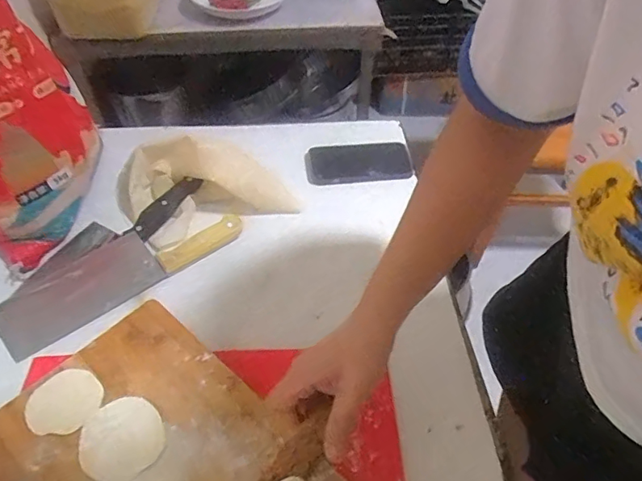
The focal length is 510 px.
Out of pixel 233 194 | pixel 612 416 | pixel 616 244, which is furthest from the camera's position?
pixel 233 194

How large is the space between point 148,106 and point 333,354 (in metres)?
0.895

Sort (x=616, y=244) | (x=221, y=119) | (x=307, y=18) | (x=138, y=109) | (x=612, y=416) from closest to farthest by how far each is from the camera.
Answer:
(x=616, y=244)
(x=612, y=416)
(x=307, y=18)
(x=138, y=109)
(x=221, y=119)

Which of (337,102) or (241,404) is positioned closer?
(241,404)

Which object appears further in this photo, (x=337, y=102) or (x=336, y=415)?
(x=337, y=102)

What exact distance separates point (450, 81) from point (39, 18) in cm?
145.6

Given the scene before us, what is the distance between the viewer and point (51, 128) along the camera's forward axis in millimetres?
580

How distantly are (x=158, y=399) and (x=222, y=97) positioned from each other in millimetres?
895

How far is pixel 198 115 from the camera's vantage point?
122.5 cm

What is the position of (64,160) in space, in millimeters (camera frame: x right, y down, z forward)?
(-310, -97, 610)

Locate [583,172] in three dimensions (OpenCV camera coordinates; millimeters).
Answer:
(168, -44, 324)

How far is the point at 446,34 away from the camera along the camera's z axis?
1.777 meters

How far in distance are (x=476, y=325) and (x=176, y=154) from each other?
469 mm

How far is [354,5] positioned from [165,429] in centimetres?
88.4

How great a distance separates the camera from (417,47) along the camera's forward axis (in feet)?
5.840

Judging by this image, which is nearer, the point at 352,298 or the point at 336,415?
the point at 336,415

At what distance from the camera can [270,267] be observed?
2.079ft

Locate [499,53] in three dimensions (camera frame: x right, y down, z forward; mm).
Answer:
(117, -123, 331)

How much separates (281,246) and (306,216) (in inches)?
2.45

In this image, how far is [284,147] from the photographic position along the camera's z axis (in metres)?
0.757

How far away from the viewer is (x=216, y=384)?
0.496 meters

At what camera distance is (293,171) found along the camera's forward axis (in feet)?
2.389

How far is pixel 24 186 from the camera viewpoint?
0.584 meters
